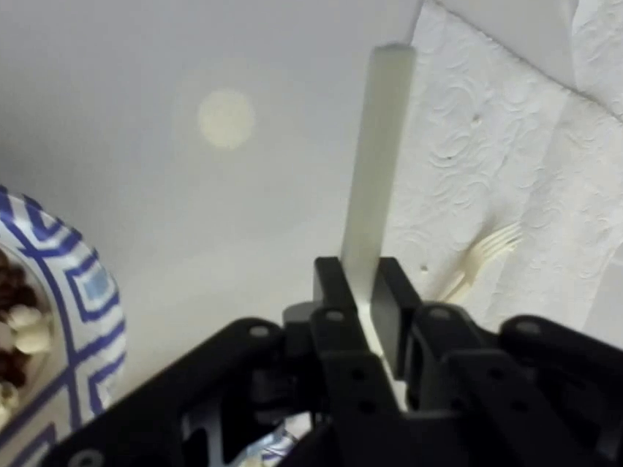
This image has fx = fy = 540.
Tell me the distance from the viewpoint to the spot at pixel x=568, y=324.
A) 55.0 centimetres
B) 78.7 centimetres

A) 55.0 centimetres

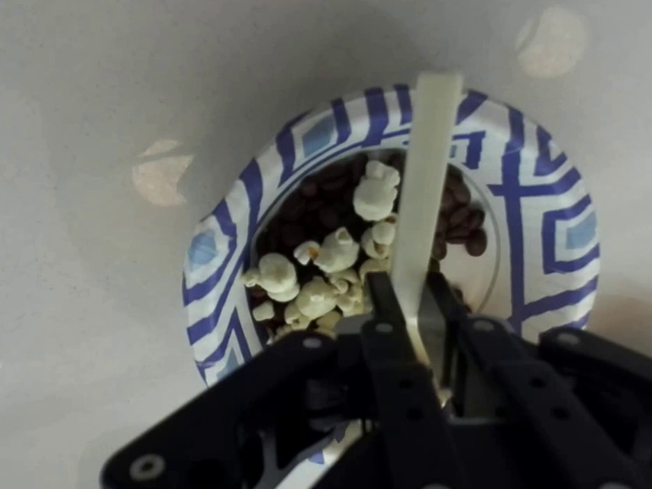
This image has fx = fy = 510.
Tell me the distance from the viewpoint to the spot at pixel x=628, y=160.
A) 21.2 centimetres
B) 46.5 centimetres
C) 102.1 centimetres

A) 21.2 centimetres

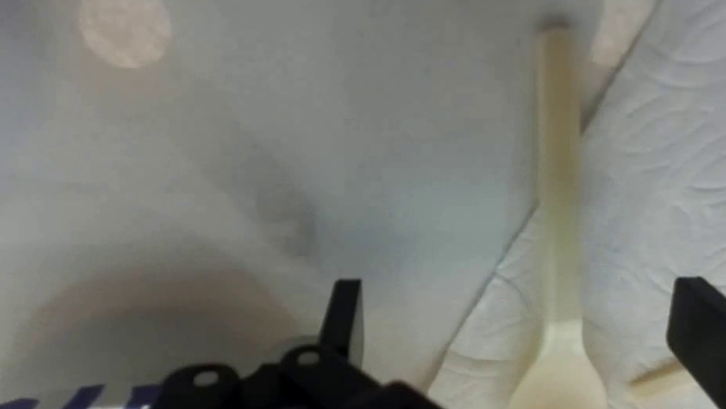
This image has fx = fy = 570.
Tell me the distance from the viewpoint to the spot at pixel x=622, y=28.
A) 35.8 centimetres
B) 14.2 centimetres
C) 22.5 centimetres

B) 14.2 centimetres

